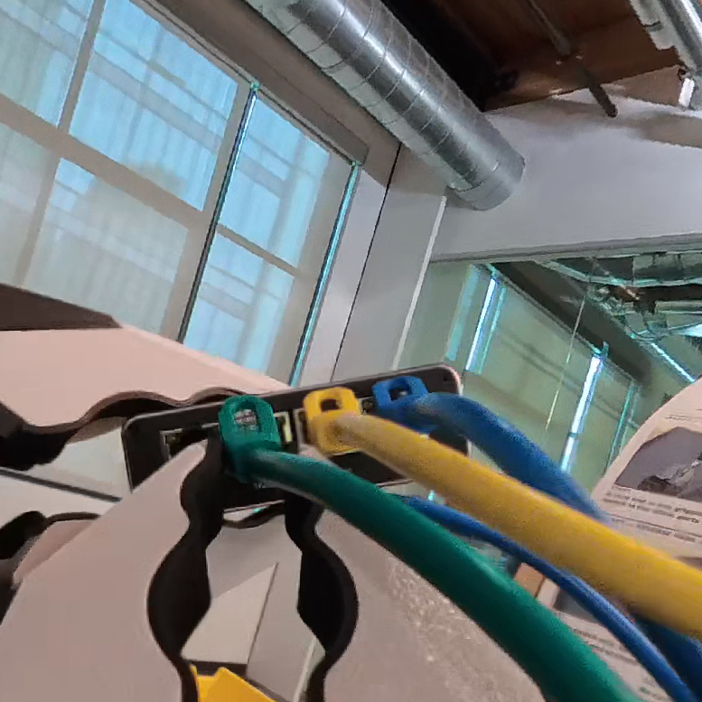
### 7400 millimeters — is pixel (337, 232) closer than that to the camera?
Yes.

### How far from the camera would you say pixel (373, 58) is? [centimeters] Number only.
317.3

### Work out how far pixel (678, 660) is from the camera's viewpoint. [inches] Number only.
3.5

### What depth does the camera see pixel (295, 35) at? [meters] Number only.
3.058

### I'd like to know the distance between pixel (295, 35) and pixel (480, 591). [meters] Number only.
3.203

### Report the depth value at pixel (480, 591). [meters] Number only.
0.079

